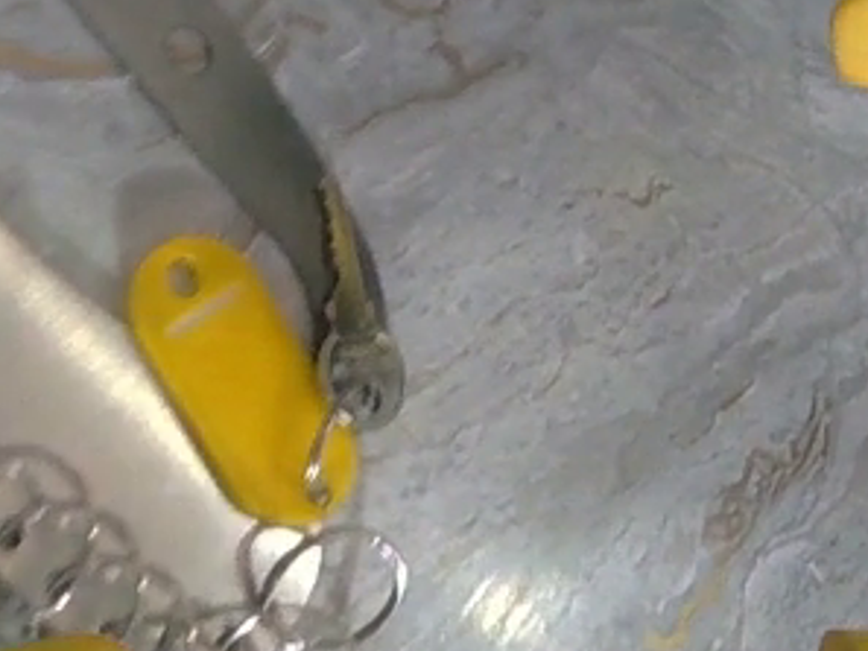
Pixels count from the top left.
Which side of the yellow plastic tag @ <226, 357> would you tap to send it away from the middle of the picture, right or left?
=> right
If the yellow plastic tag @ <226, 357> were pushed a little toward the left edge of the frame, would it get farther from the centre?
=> yes
